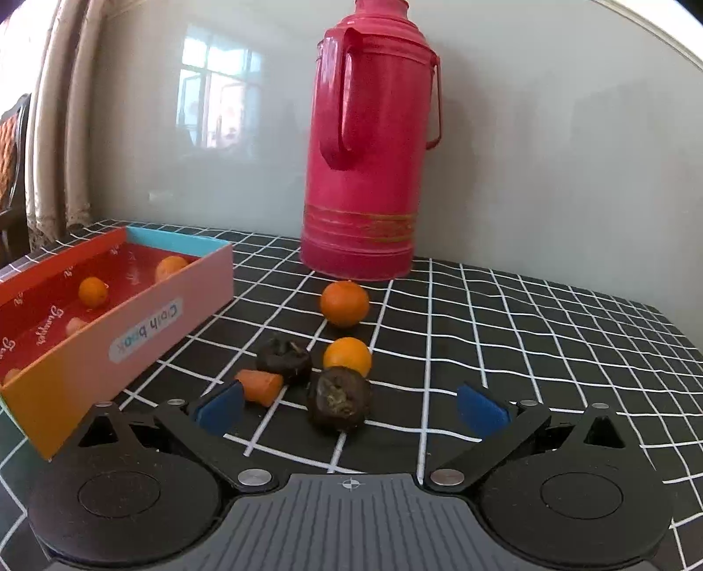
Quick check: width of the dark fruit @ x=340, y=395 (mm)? 36
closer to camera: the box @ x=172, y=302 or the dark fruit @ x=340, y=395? dark fruit
